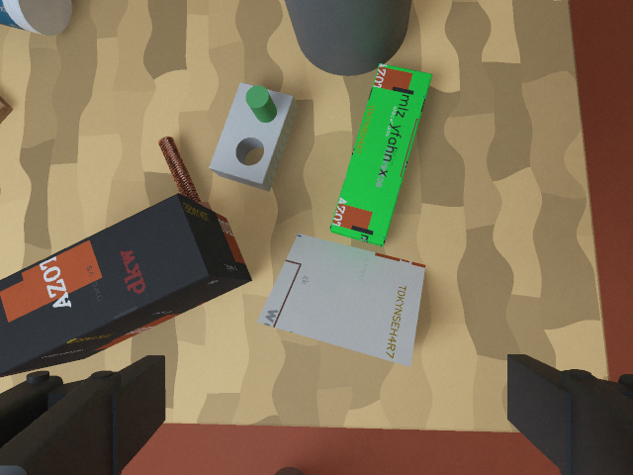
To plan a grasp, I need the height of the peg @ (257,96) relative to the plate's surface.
0.9 inches.
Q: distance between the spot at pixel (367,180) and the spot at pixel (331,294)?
3.2 inches.
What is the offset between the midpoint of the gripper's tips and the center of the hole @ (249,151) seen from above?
5.7 inches.
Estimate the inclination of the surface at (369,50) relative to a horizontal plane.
89 deg.
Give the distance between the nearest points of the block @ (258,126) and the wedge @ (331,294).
1.5 inches.
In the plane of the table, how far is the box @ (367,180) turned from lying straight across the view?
73 deg.
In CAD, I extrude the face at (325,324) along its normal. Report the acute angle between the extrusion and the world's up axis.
38 deg.
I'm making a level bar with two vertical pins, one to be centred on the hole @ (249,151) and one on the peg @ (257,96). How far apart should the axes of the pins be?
1.2 inches.
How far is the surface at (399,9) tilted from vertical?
1 deg.
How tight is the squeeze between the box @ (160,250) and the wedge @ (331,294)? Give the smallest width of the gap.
0.9 inches.
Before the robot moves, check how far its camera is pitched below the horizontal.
79 deg.
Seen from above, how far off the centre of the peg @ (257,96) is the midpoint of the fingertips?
6.5 inches.
